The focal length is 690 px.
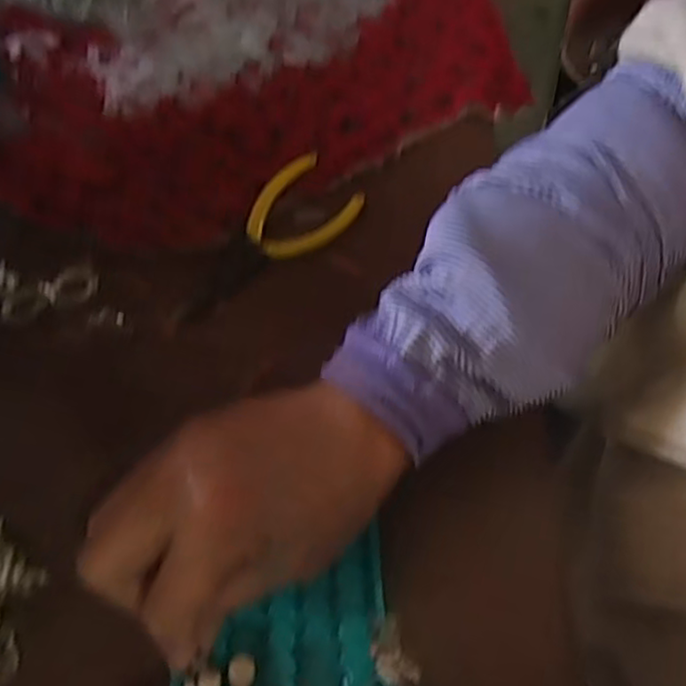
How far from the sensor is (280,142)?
427 millimetres

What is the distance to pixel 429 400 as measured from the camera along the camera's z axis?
11.17 inches

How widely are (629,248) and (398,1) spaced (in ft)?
0.917

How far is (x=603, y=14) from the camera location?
4.401ft

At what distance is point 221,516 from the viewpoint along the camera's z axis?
0.256 metres

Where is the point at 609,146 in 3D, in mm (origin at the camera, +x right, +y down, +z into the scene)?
(118, -87, 295)

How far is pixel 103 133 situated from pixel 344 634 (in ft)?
1.065

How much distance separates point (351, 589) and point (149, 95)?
33.6 centimetres

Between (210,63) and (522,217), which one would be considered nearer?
(522,217)

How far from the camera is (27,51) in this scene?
0.493 m

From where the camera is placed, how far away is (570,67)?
55.24 inches

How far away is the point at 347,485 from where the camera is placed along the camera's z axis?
26.8 centimetres

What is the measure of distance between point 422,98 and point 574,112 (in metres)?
0.133

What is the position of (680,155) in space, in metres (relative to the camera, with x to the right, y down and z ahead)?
(0.146, -0.081, 0.286)

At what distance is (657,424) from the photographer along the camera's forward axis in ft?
0.962

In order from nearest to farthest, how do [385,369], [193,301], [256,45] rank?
[385,369]
[193,301]
[256,45]

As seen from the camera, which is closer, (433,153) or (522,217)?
(522,217)

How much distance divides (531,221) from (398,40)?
0.226 m

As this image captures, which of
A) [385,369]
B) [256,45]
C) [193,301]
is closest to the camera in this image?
[385,369]

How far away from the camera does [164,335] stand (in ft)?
1.274

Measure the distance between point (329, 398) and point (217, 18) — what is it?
31.6cm

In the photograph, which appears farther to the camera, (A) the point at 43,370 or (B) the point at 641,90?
(A) the point at 43,370

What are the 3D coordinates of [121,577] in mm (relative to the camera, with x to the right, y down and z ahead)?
(-86, 91, 274)
